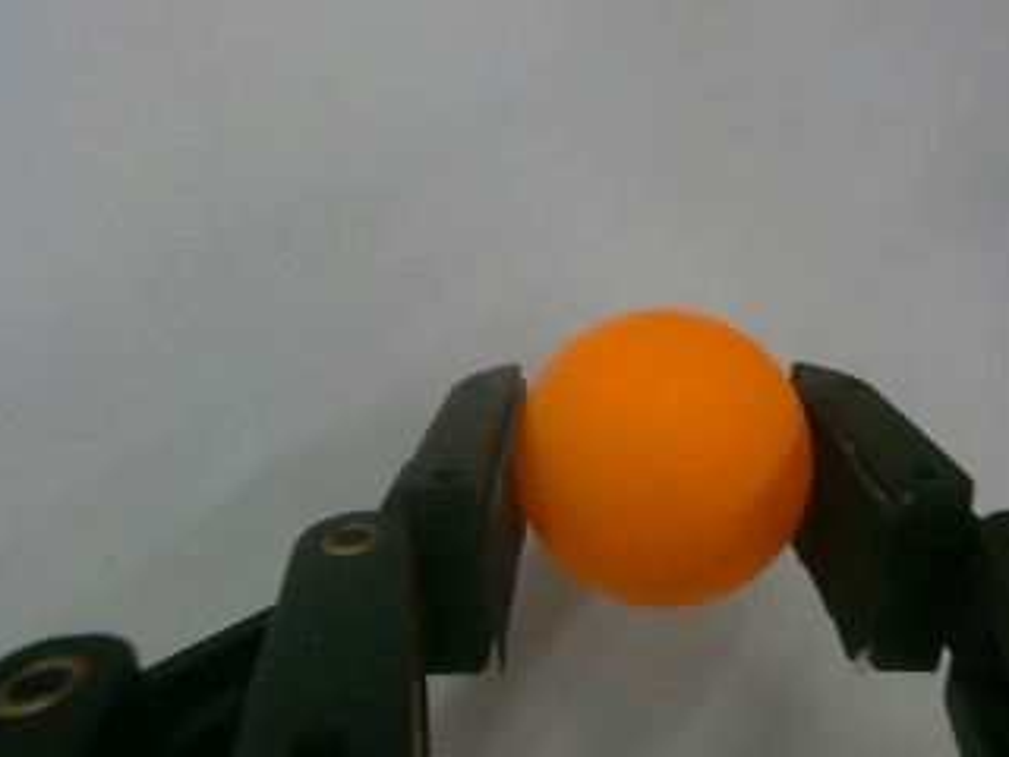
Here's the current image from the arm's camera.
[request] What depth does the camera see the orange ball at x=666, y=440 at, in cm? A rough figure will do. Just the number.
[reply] 7
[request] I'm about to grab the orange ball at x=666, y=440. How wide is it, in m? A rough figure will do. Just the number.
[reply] 0.03
